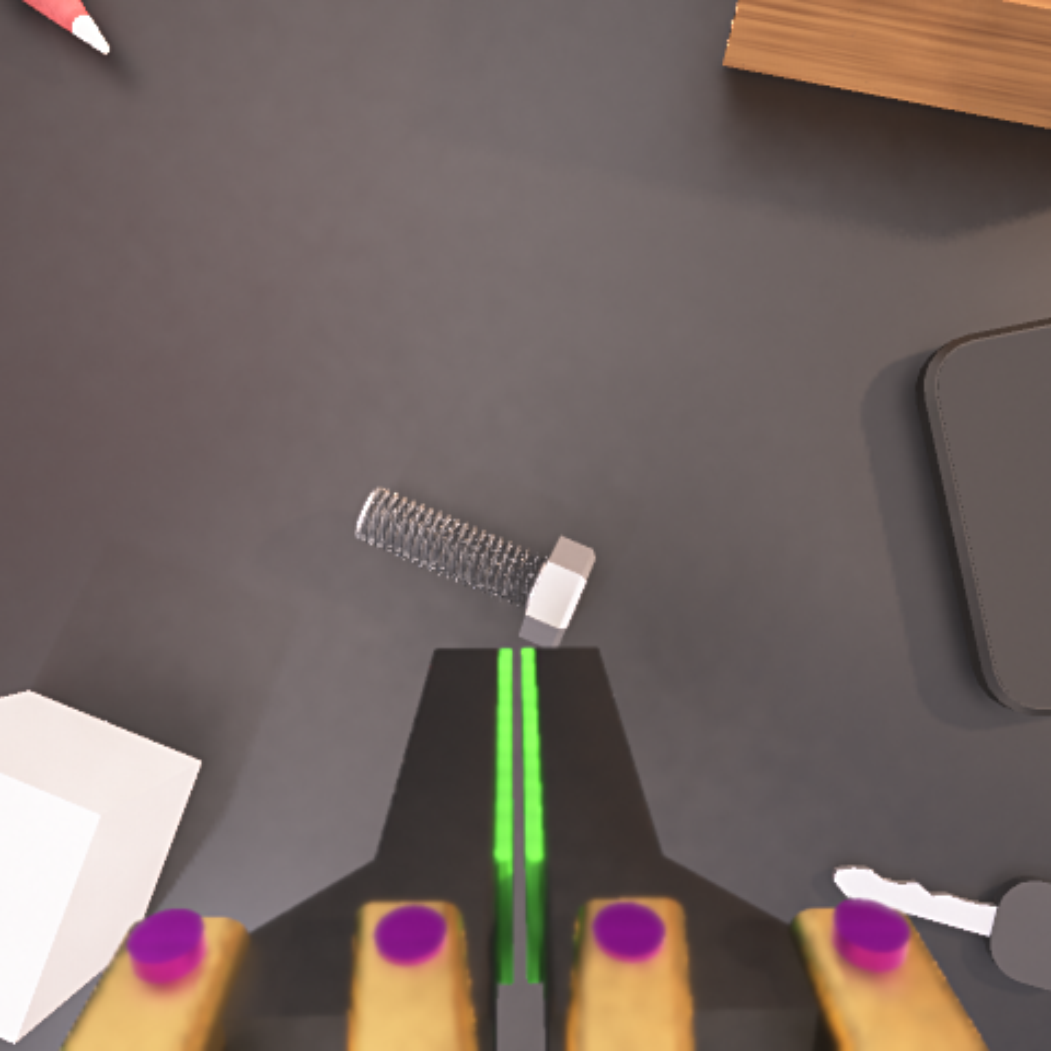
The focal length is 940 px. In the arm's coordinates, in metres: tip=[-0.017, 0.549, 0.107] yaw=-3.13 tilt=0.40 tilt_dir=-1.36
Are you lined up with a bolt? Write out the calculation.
Bolt: at (482, 561)
Where the gripper would land: (551, 635)
Error right in the picture ~ -0.014 m
Error up in the picture ~ 0.014 m
Picture right, in the arm's axes = (cos(yaw), sin(yaw)) = (cos(-3.13), sin(-3.13)) = (-1.000, -0.012)
Picture up, in the arm's axes = (-sin(yaw), cos(yaw)) = (0.012, -1.000)
Move = error right * picture right + error up * picture up = -0.014 * (-1.000, -0.012) + 0.014 * (0.012, -1.000) = (0.014, -0.014) m
Target = tip + move = (-0.017, 0.549) + (0.014, -0.014) = (-0.003, 0.535) m
Distance to move = sqrt(0.014**2 + (-0.014)**2) = 0.01980 m
Lined up (within 0.02 m)? 0.01980 < 0.02, so yes
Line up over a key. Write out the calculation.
Key: at (1006, 922)
Where the gripper would land: (551, 635)
Error right in the picture ~ 0.087 m
Error up in the picture ~ -0.058 m
Picture right, in the arm's axes = (cos(yaw), sin(yaw)) = (cos(-3.13), sin(-3.13)) = (-1.000, -0.012)
Picture up, in the arm's axes = (-sin(yaw), cos(yaw)) = (0.012, -1.000)
Move = error right * picture right + error up * picture up = 0.087 * (-1.000, -0.012) + (-0.058) * (0.012, -1.000) = (-0.088, 0.057) m
Target = tip + move = (-0.017, 0.549) + (-0.088, 0.057) = (-0.105, 0.606) m
Distance to move = sqrt((-0.088)**2 + 0.057**2) = 0.105 m
Lined up to begin with (within 0.02 m)? 0.105 >= 0.02, so no
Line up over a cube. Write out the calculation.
Cube: at (1, 857)
Where the gripper would land: (551, 635)
Error right in the picture ~ -0.093 m
Error up in the picture ~ -0.035 m
Picture right, in the arm's axes = (cos(yaw), sin(yaw)) = (cos(-3.13), sin(-3.13)) = (-1.000, -0.012)
Picture up, in the arm's axes = (-sin(yaw), cos(yaw)) = (0.012, -1.000)
Move = error right * picture right + error up * picture up = -0.093 * (-1.000, -0.012) + (-0.035) * (0.012, -1.000) = (0.093, 0.036) m
Target = tip + move = (-0.017, 0.549) + (0.093, 0.036) = (0.076, 0.585) m
Distance to move = sqrt(0.093**2 + 0.036**2) = 0.100 m
Lined up to begin with (within 0.02 m)? 0.100 >= 0.02, so no
